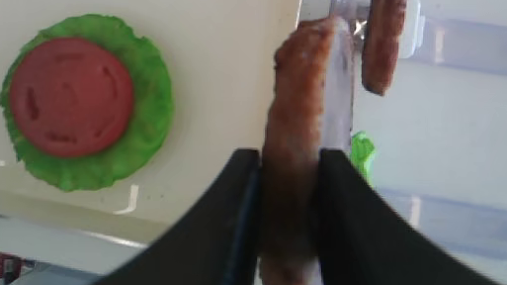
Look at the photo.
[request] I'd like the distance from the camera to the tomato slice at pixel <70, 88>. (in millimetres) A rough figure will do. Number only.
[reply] 326
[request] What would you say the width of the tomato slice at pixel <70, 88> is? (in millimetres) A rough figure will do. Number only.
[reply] 85
